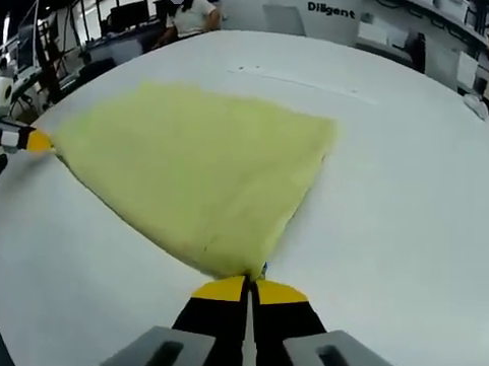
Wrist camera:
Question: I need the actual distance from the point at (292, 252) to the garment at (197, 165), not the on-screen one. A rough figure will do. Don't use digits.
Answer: Eleven centimetres.

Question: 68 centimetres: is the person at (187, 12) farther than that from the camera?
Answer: Yep.

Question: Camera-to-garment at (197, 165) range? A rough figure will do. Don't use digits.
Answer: Eighteen centimetres.

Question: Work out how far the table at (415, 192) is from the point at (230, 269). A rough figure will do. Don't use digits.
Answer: Twenty centimetres.

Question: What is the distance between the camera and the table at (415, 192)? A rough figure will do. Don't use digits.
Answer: Seventeen centimetres.

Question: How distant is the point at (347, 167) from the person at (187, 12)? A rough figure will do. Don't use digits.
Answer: Two hundred five centimetres.

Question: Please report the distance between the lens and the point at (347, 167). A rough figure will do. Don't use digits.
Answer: Twenty centimetres.

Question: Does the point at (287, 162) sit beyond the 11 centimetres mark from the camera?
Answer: Yep.

